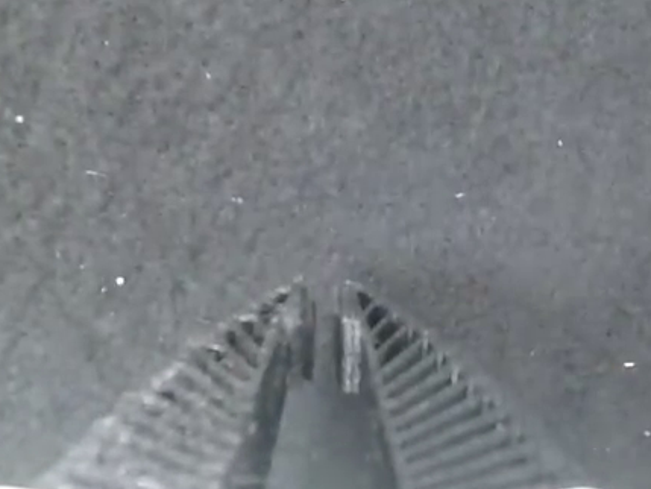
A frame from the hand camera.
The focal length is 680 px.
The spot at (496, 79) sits 137 millimeters from the camera.
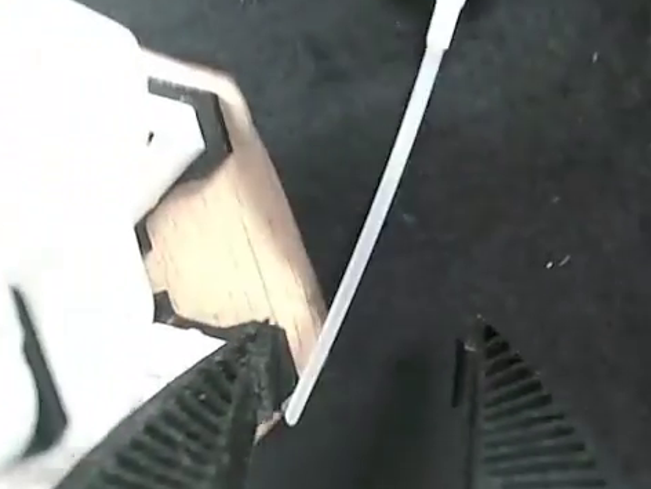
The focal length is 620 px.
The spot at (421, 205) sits 129 millimeters from the camera.
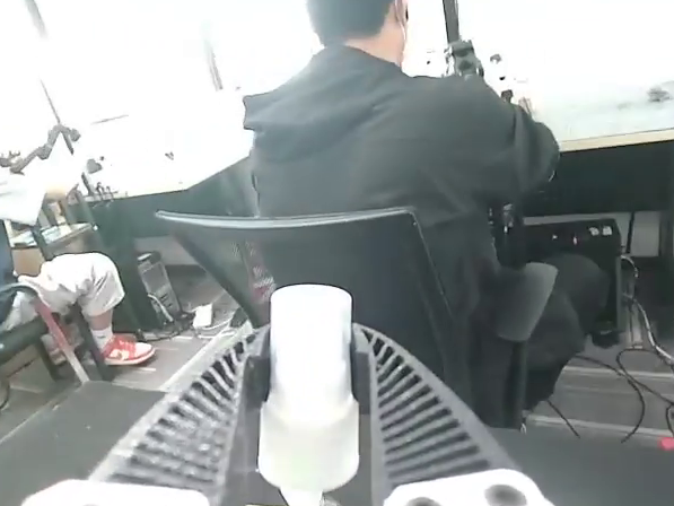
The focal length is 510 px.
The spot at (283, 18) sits 2068 millimeters from the camera.
